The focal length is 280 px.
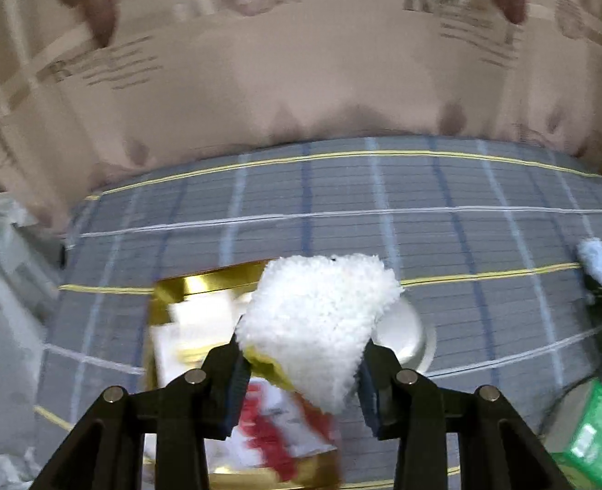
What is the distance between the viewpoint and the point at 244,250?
1.164 feet

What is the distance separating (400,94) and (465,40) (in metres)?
0.139

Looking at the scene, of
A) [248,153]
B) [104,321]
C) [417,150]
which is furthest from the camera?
[248,153]

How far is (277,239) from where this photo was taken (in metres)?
0.359

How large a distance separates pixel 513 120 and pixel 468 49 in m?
0.193

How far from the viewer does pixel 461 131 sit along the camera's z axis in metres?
0.407

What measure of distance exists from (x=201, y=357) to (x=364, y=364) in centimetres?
18.1

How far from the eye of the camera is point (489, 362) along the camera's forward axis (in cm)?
23.8

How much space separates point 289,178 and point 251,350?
35.0 cm

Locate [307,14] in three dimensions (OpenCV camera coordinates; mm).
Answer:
(9, -288, 267)

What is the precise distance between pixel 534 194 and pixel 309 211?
1.283 ft

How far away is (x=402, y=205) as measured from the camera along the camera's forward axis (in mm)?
368

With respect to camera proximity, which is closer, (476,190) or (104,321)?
(104,321)

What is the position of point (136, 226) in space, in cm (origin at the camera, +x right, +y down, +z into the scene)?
(-26.8, -3.0, 40.5)

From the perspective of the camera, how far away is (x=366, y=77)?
345 millimetres

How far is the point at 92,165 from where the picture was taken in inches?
17.72

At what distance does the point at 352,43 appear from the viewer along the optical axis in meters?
0.302

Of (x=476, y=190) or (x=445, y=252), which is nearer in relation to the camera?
(x=445, y=252)

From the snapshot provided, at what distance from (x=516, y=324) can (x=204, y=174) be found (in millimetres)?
509

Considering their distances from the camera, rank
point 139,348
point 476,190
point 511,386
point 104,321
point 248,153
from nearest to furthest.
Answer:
1. point 511,386
2. point 139,348
3. point 104,321
4. point 476,190
5. point 248,153

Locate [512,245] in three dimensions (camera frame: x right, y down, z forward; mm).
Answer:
(294, 1, 313)

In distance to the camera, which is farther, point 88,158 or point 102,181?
point 102,181

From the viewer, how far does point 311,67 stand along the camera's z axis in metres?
0.332
